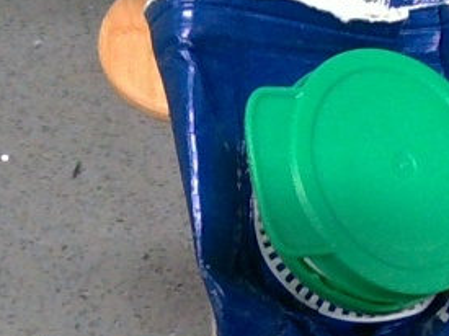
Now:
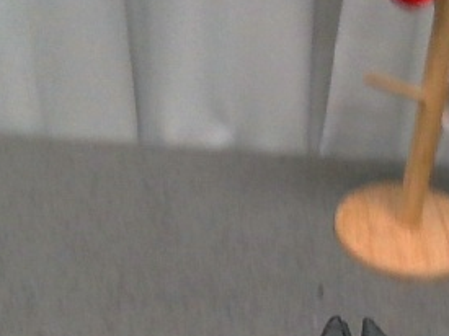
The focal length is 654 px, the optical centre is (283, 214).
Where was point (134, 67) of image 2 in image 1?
out of view
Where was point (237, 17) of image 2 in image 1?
out of view
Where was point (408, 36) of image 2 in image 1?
out of view
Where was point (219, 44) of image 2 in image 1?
out of view
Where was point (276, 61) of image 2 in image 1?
out of view
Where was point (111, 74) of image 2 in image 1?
out of view
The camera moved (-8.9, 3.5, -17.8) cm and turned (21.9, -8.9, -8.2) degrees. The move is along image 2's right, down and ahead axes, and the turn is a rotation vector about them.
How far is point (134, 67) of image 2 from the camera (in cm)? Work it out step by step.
Match in image 1: out of view, so can't triangulate
Depth by eye: about 66.2 cm
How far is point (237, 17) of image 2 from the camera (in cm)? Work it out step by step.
Match in image 1: out of view, so can't triangulate
Depth by eye: about 61.7 cm
